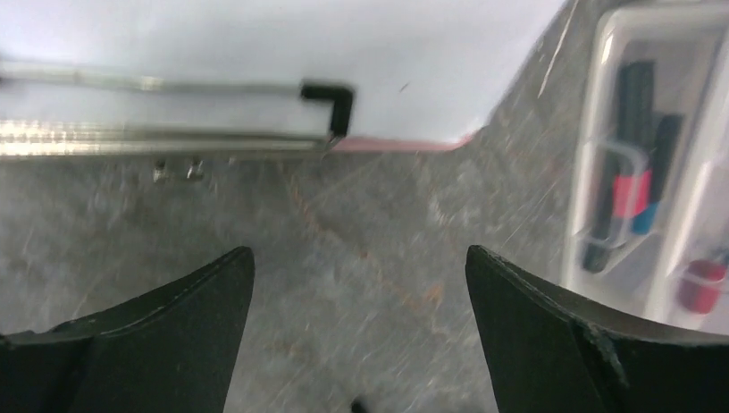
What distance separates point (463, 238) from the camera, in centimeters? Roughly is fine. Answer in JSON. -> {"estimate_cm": 23}
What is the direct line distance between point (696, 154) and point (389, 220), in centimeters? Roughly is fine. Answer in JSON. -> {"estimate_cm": 18}
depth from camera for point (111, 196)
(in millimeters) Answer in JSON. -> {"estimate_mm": 117}
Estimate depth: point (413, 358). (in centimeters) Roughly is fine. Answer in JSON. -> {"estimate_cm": 25}
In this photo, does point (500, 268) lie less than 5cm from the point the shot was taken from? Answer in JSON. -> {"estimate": false}
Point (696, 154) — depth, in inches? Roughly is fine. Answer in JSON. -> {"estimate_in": 9}
